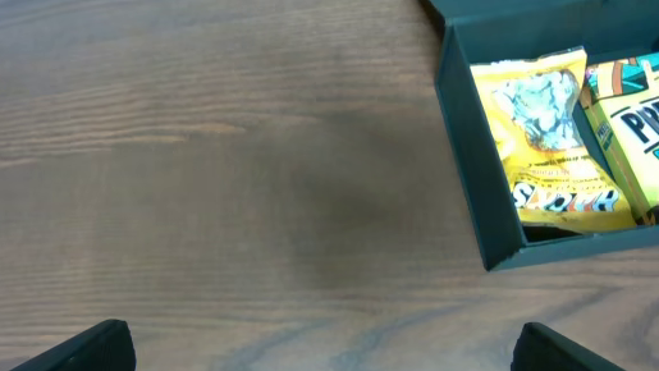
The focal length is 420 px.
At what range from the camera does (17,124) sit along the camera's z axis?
16.94 inches

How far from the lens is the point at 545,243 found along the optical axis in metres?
0.255

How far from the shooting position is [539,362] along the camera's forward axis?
0.085 metres

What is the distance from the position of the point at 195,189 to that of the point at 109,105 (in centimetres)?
14.4

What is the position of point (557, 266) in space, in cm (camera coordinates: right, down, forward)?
(17.7, 6.4, 32.5)

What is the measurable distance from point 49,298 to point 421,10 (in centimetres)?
44.7

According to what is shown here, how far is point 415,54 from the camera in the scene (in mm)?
409

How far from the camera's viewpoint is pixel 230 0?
0.461 meters

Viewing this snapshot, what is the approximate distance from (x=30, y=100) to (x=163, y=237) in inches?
9.28

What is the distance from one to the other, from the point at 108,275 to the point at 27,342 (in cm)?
8.6

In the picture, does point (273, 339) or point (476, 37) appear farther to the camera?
point (476, 37)

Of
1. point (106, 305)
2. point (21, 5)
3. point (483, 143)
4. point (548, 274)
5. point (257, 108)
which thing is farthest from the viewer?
point (21, 5)

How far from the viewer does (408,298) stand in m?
0.327

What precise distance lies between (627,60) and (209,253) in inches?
15.21

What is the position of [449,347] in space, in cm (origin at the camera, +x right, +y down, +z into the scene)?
(9.0, 12.2, 31.1)

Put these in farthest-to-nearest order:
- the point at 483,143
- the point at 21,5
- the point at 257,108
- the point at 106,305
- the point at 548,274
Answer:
the point at 21,5 > the point at 257,108 > the point at 106,305 > the point at 548,274 > the point at 483,143

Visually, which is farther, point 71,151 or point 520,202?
point 71,151

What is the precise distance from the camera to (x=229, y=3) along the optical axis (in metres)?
0.459

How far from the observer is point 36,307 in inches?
14.00

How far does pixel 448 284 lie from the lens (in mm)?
328

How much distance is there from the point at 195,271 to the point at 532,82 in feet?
1.053

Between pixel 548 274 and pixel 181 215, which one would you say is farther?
pixel 181 215

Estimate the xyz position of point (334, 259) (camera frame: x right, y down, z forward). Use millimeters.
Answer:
(4, 61, 344)
